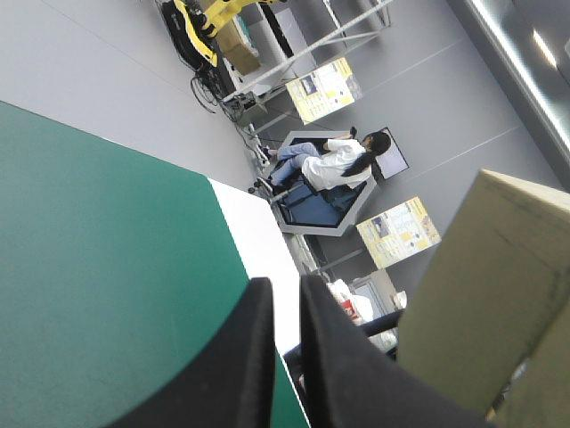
Q1. From the camera's point of view, is the point at 304,178 more than 2 meters away?
A1. yes

Q2. what's the real distance the point at 332,180 to the point at 352,211
Use m. No need to be exact. Just the number.
A2. 0.4

Q3. Between the point at 392,384 and the point at 207,52, what's the distance? Use m. No need to be exact. Just the number.
A3. 4.4

Q4. distance from camera to the point at 352,211? Use m. No need to be exact. Just the number.
A4. 4.2

Q5. At what distance from the camera does the point at 332,180 appear? Use m. No need to be exact. Just the number.
A5. 4.0

Q6. What is the depth value of the point at 207,52? Use m. No need to be exact. Just the number.
A6. 4.2

Q7. What's the range from the camera to the point at 397,154? Use m. No need to be exact. Just the number.
A7. 4.3

